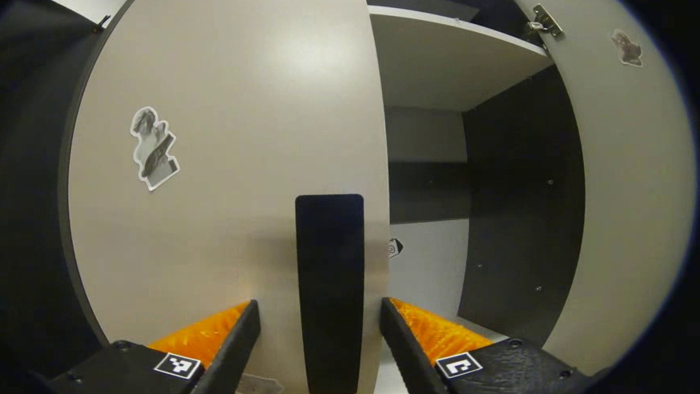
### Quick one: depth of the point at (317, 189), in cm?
12.9 cm.

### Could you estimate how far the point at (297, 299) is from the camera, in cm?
12.7 cm.

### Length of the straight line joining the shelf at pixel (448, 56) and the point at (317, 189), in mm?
241 mm.

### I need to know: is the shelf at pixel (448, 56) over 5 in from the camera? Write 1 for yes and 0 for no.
1

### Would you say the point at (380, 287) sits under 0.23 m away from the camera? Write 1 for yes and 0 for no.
1

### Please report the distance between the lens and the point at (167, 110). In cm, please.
11.8 cm.

